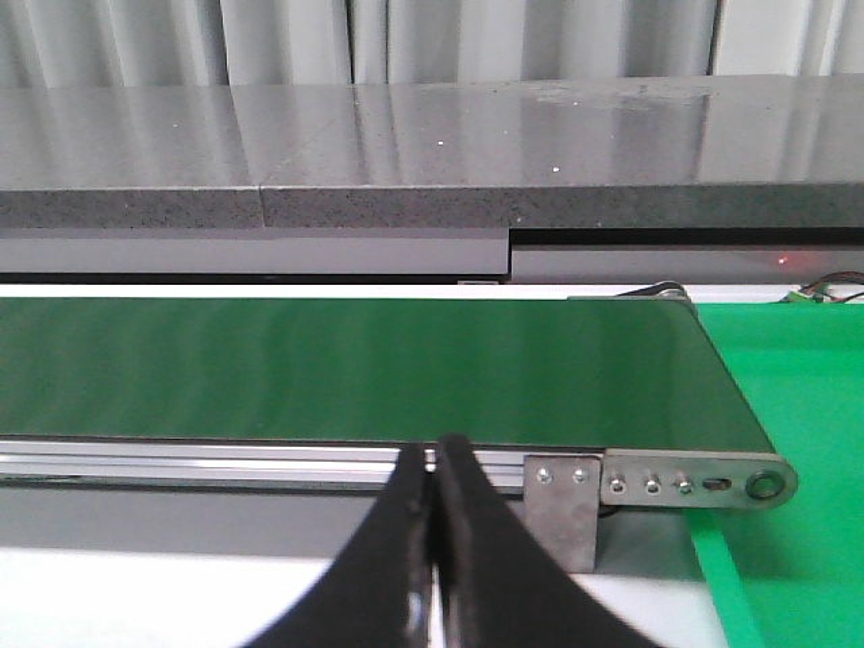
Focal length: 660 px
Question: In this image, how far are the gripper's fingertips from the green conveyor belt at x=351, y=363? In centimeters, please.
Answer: 25 cm.

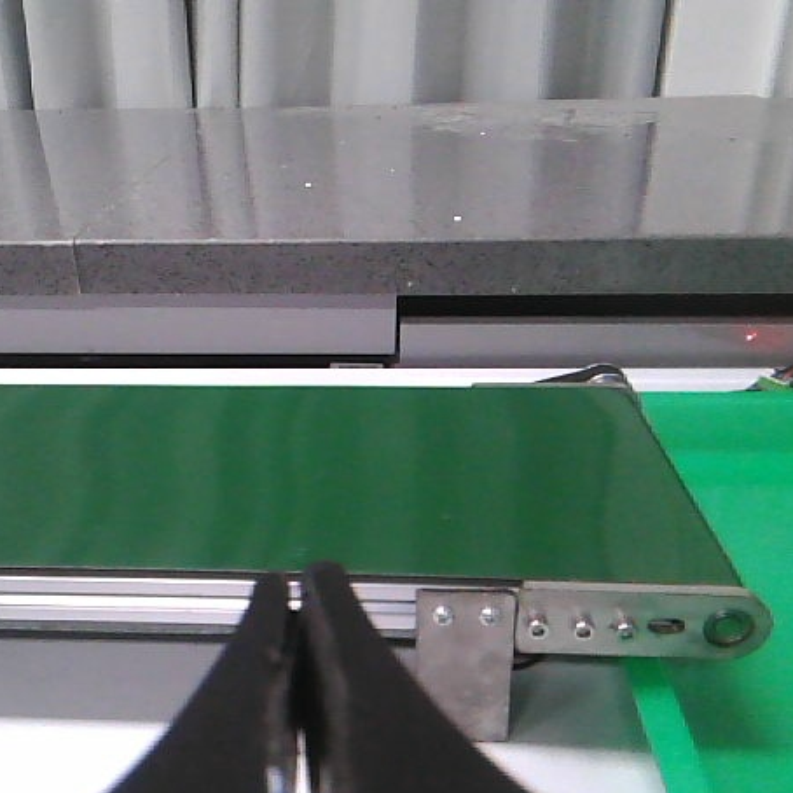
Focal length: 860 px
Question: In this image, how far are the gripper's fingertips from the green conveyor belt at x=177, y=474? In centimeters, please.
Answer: 25 cm.

